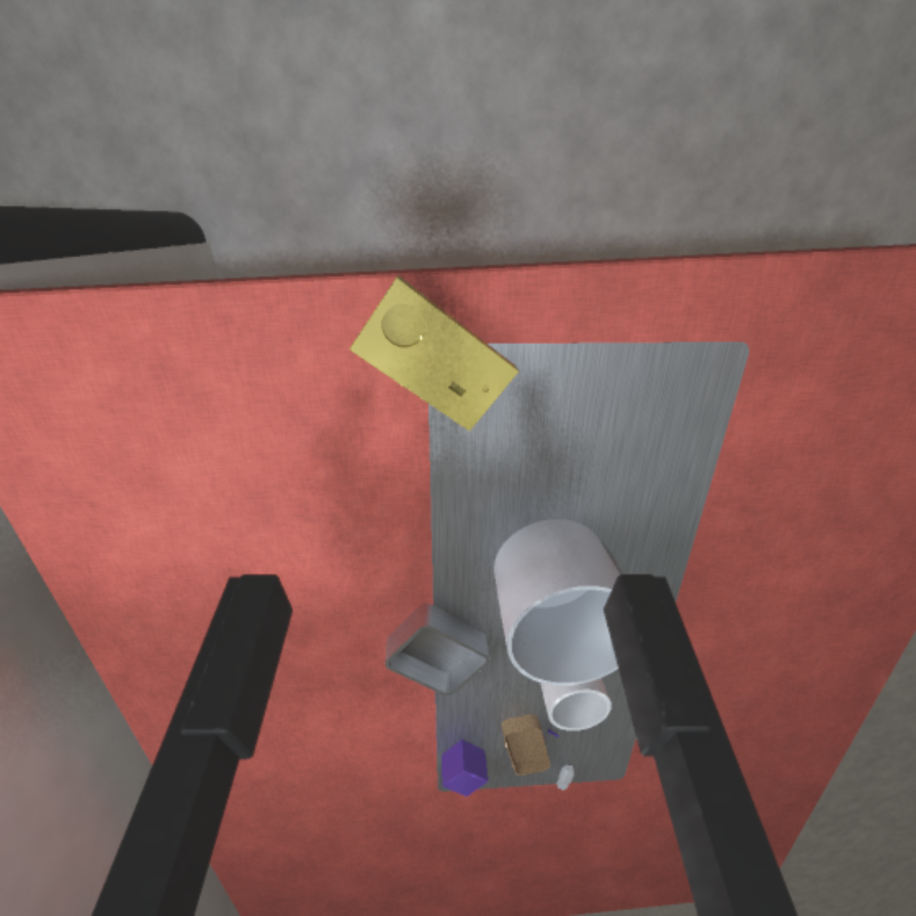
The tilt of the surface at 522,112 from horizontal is 0°.
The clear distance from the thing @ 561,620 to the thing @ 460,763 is 9 inches.
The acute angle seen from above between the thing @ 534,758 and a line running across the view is 76°.
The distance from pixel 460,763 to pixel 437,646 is 7 inches.
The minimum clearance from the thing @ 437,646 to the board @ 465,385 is 8 inches.
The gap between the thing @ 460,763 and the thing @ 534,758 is 1 inch.
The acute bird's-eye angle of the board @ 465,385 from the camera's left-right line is 37°.
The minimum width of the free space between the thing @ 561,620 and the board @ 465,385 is 5 inches.
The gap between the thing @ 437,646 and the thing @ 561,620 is 2 inches.
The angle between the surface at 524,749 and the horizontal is 0°.
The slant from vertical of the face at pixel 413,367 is 90°.
